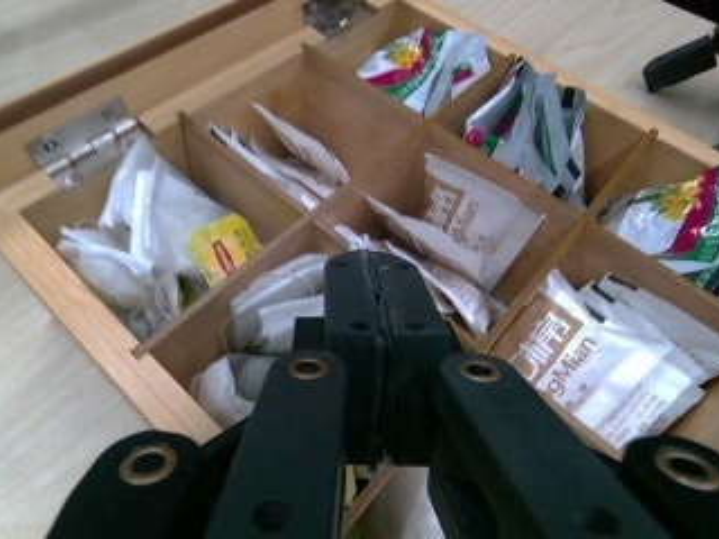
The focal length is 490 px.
What is the distance between the camera and the point at <344, 77>?
Answer:
0.213 metres
camera to the point at <216, 75> distance pls
Answer:
0.200 metres
How far is the point at <601, 432> from where the picture was taken?
Answer:
0.172 metres
Say how much deeper the point at <266, 212> sits than the point at <165, 358>.
Answer:
0.043 metres
How far is the point at <275, 28> from where the picture was taken?
Answer:
0.215 metres
How far away from the viewer does the point at <322, 90> sit?
Answer:
0.225 metres
How far would I have to move to get from the point at <322, 90> to the point at <601, 432> in a straight line?
Answer:
0.178 metres
